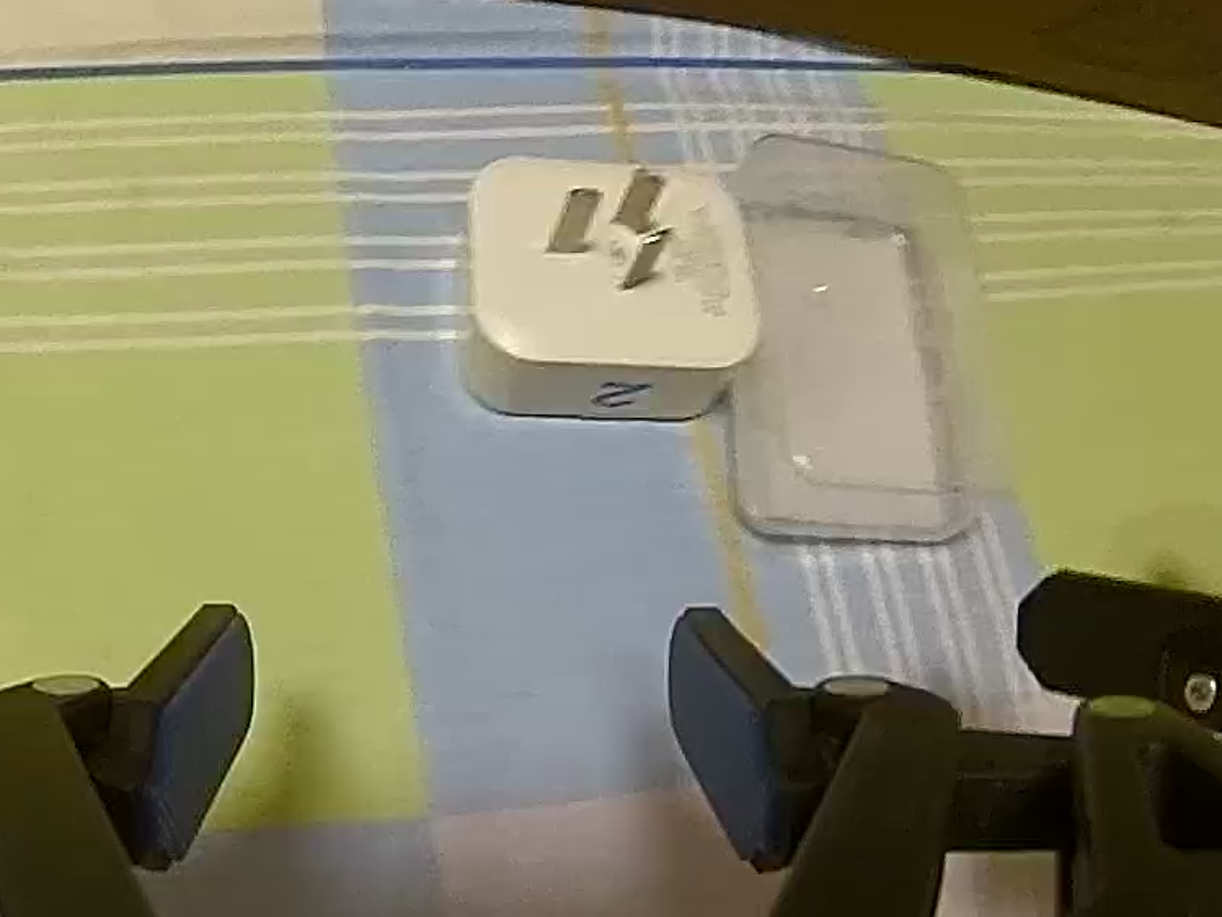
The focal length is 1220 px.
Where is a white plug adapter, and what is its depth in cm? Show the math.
Position in the image: (606, 274)
Opposite edges: (468, 285), (752, 291)
Apparent size = √((752 − 468)² + (291 − 285)²) = 284 px
Actual size ≈ 5.9 cm
Distance from the camera = focal length × actual size / apparent size = 1220 × 5.9 / 284 = 25.3 cm
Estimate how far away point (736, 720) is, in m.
0.118
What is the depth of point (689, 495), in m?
0.251
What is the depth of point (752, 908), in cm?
21.0
